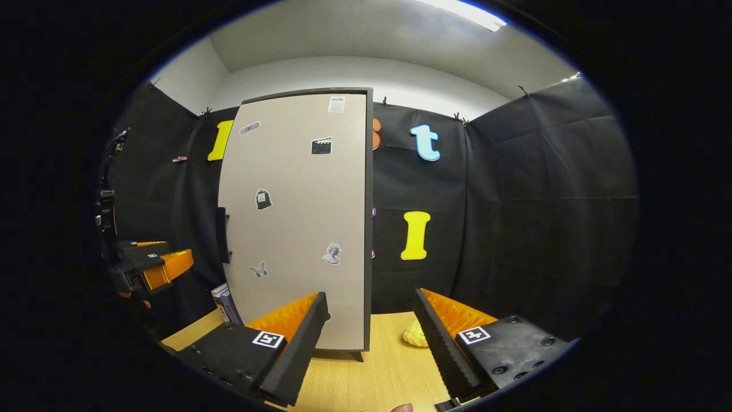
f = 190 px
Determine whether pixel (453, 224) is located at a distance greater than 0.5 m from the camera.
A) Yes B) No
A
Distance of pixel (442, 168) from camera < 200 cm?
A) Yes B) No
A
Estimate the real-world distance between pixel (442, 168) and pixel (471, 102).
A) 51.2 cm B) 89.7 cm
B
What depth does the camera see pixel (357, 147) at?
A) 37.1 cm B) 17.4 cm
A
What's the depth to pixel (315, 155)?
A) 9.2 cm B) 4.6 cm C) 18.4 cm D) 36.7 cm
D
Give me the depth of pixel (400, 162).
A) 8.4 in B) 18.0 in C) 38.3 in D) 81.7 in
C
